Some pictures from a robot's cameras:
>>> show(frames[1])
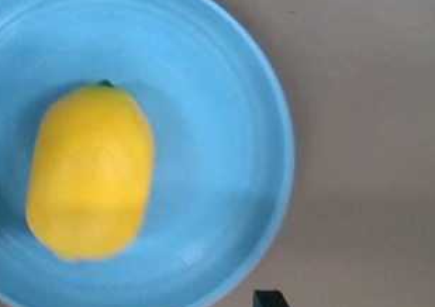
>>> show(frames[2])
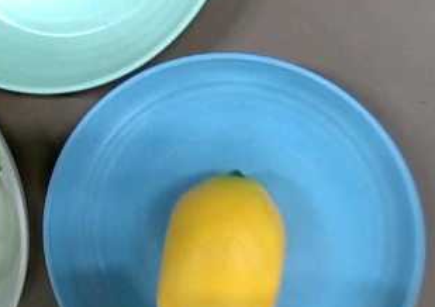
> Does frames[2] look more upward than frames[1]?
yes
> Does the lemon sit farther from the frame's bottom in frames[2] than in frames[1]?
no
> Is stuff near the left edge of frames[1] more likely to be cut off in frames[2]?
no
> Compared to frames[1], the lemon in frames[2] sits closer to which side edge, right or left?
right
